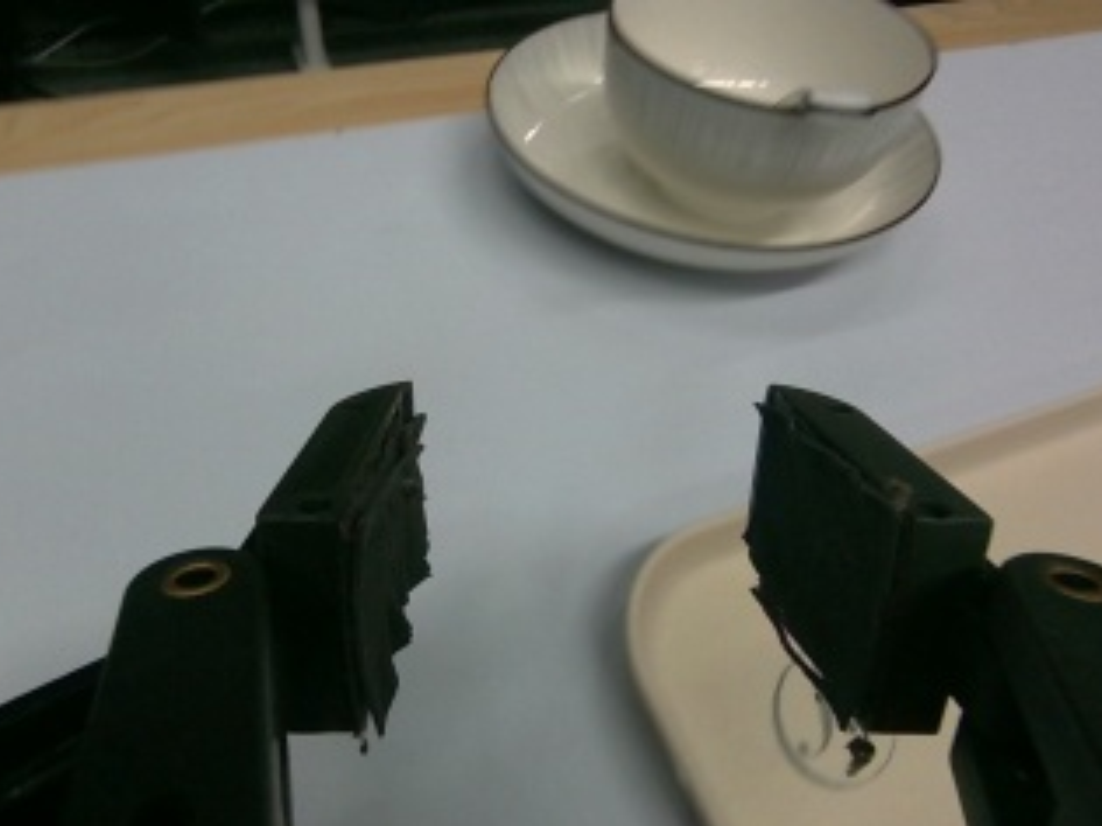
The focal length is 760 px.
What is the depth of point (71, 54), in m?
1.63
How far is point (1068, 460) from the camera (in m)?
0.24
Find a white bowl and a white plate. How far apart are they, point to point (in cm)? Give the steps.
White bowl: pixel (834, 54), depth ≈ 29.5 cm
White plate: pixel (547, 85), depth ≈ 33.5 cm
Difference in the image plane ≈ 11.1 cm
Depth difference = 33.5 - 29.5 = 4.0 cm
Straight-line distance = sqrt(difference in the image plane^2 + depth difference^2) = sqrt(11.1^2 + 4.0^2) = 11.8 cm
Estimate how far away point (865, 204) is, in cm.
28.7
